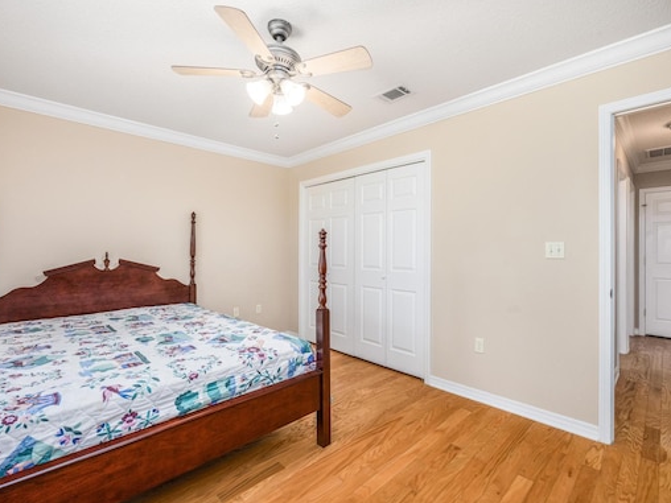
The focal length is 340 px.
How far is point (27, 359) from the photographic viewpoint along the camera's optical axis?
1851mm

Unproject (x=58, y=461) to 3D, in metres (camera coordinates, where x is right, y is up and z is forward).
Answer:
(-1.01, -0.77, 1.28)

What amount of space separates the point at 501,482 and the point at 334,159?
3.33m

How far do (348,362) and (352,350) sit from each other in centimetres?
22

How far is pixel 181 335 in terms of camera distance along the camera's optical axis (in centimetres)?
231

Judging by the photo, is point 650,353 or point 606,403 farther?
point 650,353

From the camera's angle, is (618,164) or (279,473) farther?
(618,164)

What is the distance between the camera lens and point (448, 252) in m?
2.94

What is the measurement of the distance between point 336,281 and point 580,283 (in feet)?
8.19

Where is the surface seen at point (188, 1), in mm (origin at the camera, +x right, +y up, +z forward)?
(-737, 1255, 1724)

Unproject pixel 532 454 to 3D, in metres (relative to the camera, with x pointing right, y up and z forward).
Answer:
(1.18, -1.22, 2.03)

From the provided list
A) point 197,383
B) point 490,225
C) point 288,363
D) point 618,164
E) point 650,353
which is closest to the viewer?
point 197,383

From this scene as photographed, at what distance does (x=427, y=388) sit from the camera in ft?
9.83

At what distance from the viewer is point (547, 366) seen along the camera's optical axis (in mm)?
2394

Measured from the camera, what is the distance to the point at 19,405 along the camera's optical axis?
130cm

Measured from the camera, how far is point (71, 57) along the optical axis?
224cm

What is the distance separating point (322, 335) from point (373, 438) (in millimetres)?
763

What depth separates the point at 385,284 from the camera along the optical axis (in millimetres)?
3544

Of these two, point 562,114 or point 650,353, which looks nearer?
point 562,114

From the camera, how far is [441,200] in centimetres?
299

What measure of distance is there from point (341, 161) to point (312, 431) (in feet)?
9.12

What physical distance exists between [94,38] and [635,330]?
6828mm

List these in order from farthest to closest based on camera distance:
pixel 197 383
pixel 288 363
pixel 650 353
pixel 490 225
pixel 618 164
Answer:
pixel 650 353 > pixel 618 164 > pixel 490 225 > pixel 288 363 > pixel 197 383
